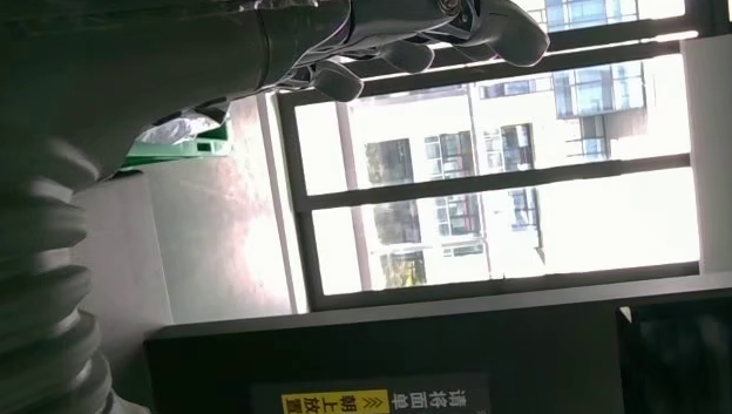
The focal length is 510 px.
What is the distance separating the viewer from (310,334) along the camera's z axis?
425mm

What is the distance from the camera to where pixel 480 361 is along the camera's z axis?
395mm

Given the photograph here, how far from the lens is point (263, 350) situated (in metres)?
0.435

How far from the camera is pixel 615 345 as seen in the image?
0.370 meters

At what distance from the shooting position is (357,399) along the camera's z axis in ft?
1.376

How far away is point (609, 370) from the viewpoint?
0.372 m

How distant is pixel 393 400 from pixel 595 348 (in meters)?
0.166

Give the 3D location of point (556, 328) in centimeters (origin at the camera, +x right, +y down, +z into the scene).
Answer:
(14.8, 9.5, 37.9)

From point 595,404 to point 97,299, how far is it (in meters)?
0.399

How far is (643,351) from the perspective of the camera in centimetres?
36.5

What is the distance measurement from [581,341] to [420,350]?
0.413 ft

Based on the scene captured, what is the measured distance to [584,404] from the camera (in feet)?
1.244

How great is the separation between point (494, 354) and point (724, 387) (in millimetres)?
174

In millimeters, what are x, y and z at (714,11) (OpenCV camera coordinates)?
(1390, -782, 1845)

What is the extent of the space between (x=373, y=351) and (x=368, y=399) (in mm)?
41

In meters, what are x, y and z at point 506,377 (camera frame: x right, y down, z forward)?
(0.111, 0.135, 0.391)

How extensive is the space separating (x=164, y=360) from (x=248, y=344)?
7.9 cm

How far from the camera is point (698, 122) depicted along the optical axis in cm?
190.4
